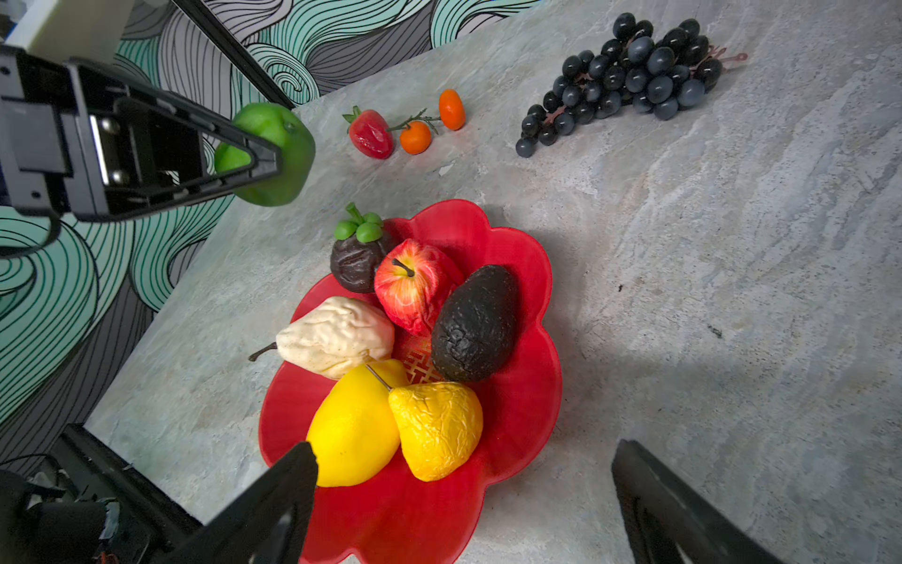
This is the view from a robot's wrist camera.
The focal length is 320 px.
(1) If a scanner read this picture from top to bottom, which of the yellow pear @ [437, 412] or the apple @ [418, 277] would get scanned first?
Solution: The apple.
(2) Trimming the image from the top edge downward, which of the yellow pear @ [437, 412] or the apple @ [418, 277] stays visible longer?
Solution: The yellow pear.
